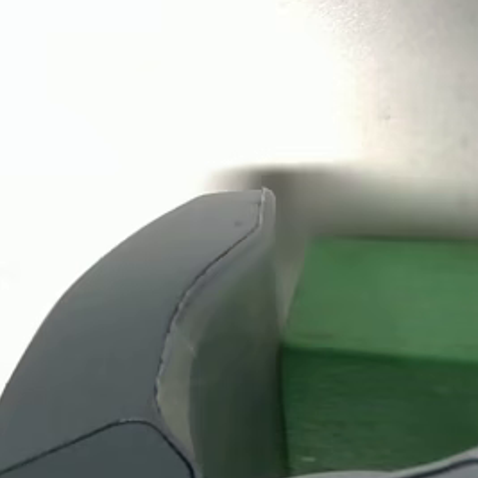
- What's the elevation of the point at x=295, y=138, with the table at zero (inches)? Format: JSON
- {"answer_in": 0.0}
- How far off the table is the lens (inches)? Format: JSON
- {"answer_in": 5.3}
